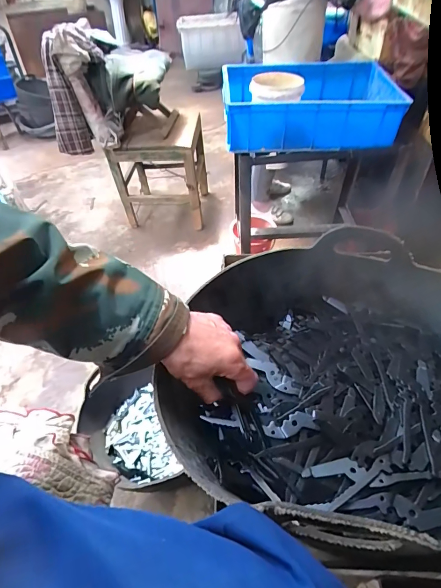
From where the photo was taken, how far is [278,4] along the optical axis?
1.342m

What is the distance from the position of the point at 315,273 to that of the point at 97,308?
346 mm

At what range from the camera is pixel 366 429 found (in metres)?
0.399

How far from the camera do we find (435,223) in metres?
1.602

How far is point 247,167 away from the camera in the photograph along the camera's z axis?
3.779 ft

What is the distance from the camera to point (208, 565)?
19.4 cm

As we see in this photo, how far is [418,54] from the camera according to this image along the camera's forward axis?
123.2 centimetres

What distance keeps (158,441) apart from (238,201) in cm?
85.1

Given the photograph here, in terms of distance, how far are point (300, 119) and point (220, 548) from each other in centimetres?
107.4

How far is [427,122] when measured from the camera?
4.481 ft

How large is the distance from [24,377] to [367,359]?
137.8cm

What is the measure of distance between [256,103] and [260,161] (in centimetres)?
16.6

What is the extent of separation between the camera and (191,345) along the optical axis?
370 millimetres

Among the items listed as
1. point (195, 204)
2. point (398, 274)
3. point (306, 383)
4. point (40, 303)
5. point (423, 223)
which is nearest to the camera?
point (40, 303)

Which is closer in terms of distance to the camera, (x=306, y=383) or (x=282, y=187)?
(x=306, y=383)

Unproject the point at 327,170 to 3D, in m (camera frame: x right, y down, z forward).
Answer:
(0.689, -0.797, 2.304)

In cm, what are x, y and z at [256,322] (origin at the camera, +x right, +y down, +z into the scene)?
(5.9, 4.7, 58.6)

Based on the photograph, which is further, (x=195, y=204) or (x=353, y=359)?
(x=195, y=204)

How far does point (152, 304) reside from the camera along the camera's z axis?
0.362 m

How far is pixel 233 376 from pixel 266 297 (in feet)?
0.696

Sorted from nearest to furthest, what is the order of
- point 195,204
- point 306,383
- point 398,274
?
1. point 306,383
2. point 398,274
3. point 195,204

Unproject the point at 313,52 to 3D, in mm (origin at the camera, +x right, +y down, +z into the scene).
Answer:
(398, -1042, 1537)

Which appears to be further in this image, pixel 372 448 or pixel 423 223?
pixel 423 223
